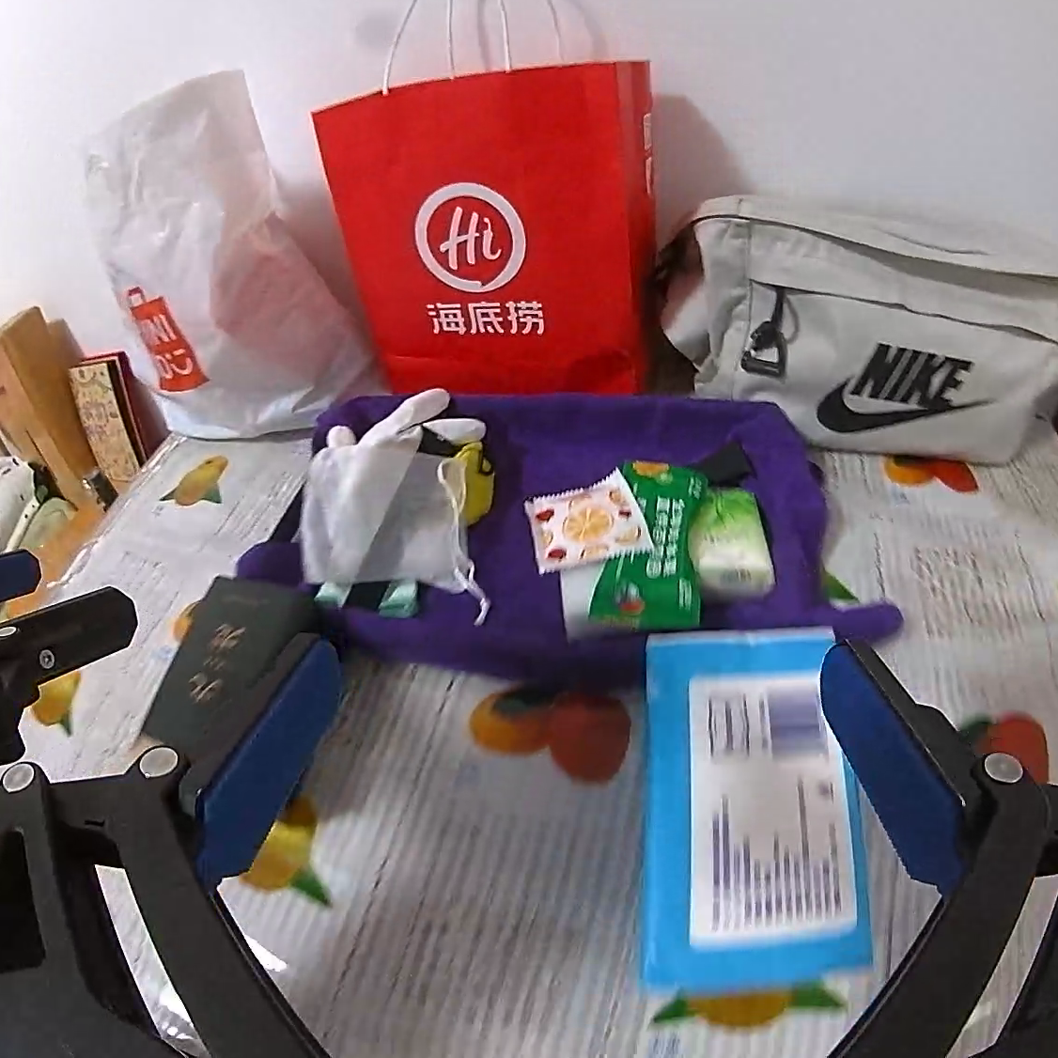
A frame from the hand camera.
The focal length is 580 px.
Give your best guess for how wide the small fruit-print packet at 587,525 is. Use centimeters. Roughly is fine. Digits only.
6
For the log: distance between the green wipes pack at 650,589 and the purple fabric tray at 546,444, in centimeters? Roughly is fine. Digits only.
17
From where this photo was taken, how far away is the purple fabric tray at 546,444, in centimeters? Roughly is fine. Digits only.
44
